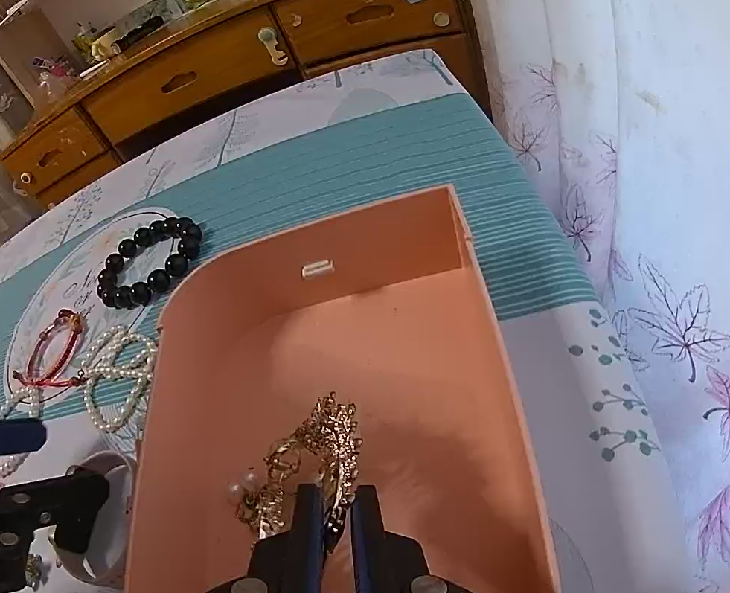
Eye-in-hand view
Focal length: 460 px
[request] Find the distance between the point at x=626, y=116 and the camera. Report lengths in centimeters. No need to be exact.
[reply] 26
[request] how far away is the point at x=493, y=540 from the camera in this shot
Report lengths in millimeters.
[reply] 132
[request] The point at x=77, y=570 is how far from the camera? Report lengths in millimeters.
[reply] 154
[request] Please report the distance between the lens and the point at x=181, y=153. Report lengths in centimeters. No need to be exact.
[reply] 45
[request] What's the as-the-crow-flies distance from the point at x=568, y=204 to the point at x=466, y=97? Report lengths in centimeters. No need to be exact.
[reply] 23
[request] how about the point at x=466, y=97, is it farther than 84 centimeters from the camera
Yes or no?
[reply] no
